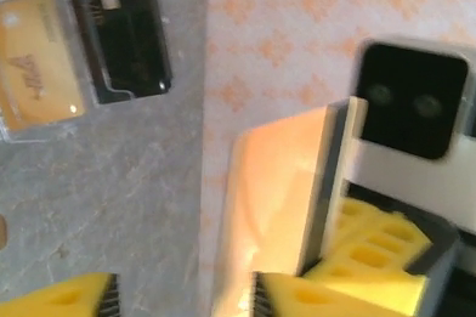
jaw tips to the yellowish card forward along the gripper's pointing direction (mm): 218
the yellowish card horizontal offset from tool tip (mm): left 104
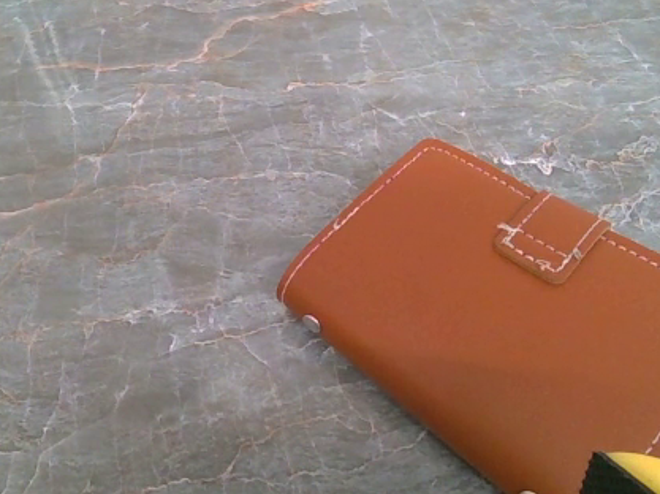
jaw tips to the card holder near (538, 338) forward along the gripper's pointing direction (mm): 69
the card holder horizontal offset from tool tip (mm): right 69
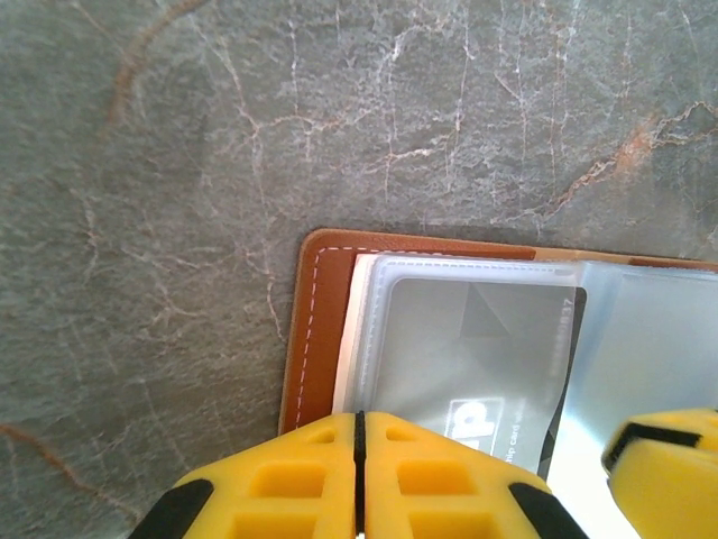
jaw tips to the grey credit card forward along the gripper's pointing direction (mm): 16
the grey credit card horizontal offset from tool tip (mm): right 27
